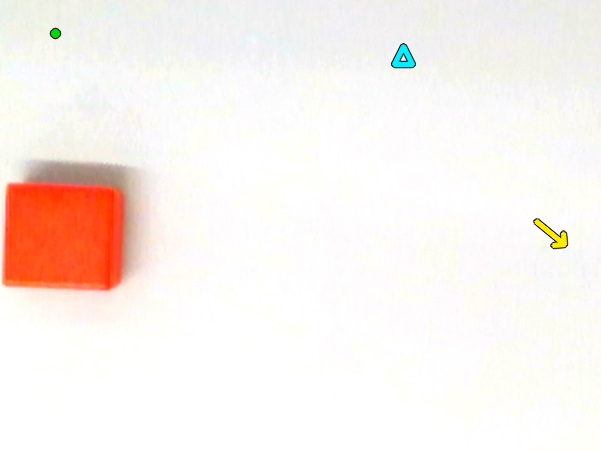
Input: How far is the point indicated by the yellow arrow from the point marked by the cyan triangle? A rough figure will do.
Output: 111 millimetres.
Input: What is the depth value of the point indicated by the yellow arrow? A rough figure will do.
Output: 484 millimetres.
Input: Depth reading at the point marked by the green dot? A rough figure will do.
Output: 500 millimetres.
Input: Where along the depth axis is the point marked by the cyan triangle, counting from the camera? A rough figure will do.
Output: 490 millimetres.
